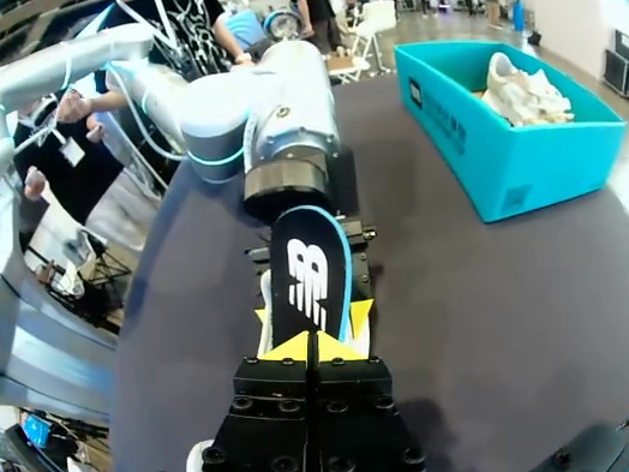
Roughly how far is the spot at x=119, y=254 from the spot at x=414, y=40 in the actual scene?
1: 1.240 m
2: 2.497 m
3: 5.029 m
3
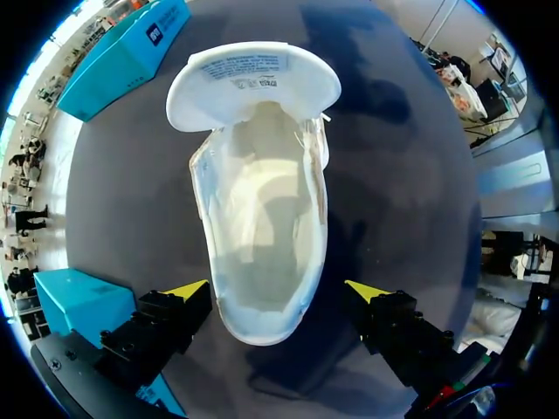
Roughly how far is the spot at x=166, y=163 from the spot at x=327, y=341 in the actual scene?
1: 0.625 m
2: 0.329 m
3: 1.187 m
2
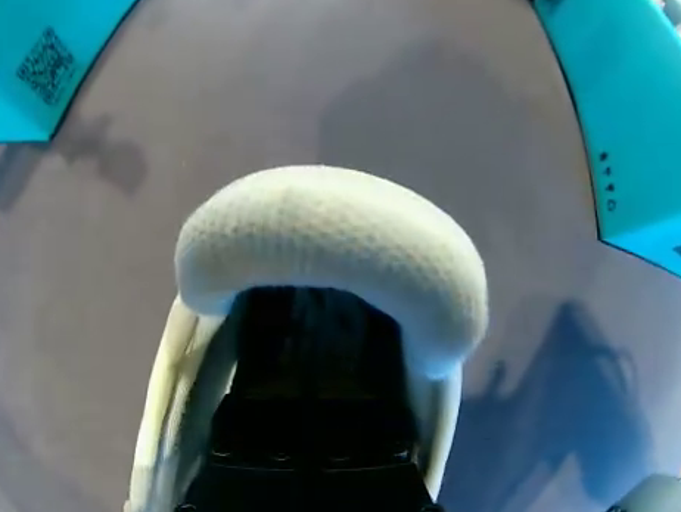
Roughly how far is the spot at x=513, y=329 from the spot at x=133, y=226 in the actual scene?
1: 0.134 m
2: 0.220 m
2
